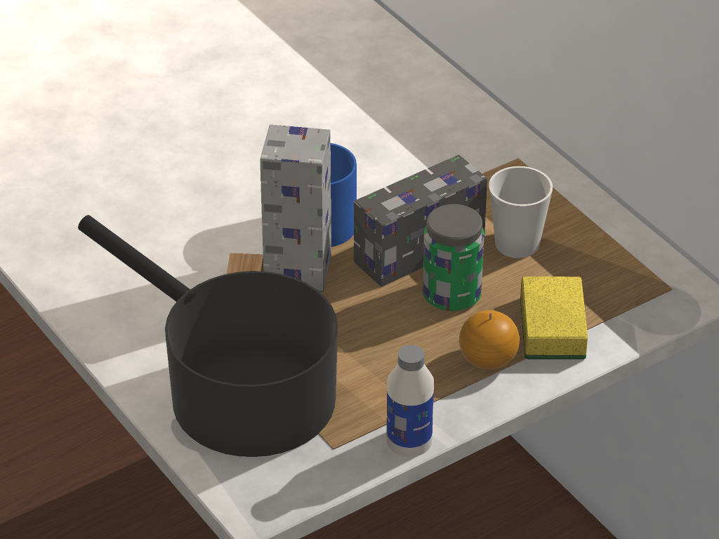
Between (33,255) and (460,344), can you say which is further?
(33,255)

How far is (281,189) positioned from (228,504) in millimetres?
407

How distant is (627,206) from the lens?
3280 mm

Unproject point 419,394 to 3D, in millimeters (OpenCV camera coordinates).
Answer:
(68, 141, 2626)

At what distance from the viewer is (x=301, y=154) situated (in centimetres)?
278.5

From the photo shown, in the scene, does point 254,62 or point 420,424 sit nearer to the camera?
point 420,424

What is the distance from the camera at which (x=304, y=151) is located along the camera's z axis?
2789mm

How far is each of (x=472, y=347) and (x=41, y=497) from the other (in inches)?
47.02

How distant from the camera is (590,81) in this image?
3240 mm

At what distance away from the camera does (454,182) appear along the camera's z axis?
291.1 cm

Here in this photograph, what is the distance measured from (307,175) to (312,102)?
0.441 metres

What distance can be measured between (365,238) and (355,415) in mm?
265

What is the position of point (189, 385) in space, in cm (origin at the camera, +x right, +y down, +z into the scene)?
(-19.4, 13.3, 264.6)

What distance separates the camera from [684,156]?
3.114 metres

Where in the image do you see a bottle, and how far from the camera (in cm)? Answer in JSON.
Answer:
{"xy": [410, 404], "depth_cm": 263.2}

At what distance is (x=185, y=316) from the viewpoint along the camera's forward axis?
2.740 m

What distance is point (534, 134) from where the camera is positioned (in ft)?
10.354

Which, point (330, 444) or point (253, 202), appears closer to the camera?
point (330, 444)
